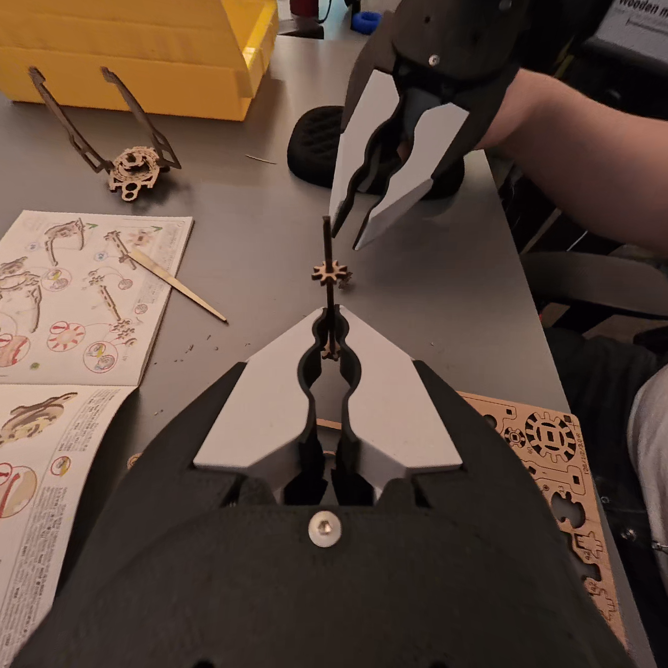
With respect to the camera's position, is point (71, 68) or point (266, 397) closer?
point (266, 397)

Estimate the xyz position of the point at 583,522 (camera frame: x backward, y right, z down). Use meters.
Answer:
(-0.155, 0.138, 0.104)

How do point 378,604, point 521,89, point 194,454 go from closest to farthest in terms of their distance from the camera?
point 378,604, point 194,454, point 521,89

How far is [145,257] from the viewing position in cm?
22.3

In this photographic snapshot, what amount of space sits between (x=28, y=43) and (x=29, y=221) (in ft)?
0.621

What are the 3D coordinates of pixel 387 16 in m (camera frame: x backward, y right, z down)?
(-0.174, 0.033, -0.198)

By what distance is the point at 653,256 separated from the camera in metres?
1.297

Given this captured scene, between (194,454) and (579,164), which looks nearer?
(194,454)

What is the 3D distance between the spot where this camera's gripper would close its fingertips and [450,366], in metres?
0.102

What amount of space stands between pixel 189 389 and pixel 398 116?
0.728ft

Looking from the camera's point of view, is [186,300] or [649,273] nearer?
[186,300]

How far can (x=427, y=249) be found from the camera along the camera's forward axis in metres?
0.251

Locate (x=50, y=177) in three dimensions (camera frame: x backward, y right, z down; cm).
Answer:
(-26.3, -26.6, -14.7)

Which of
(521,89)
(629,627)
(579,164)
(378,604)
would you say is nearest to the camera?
(378,604)

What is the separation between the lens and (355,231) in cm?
25.5

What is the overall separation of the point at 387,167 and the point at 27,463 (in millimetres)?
334

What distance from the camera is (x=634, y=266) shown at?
405 mm

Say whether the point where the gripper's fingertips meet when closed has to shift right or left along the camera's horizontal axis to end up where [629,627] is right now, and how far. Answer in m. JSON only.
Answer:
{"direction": "right", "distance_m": 0.145}

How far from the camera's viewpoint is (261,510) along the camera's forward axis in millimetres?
53

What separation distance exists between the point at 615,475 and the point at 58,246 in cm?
53.8

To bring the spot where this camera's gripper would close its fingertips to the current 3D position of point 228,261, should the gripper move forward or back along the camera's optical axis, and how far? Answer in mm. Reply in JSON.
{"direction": "forward", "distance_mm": 78}

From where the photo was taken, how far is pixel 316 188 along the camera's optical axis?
0.280m

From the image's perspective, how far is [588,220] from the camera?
0.940ft

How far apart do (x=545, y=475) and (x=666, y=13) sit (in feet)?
2.102

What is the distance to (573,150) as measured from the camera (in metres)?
0.245

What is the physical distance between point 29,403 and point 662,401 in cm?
50.1

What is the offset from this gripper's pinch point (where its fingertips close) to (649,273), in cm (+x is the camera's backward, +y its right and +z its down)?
(-25.0, 45.4, -7.2)
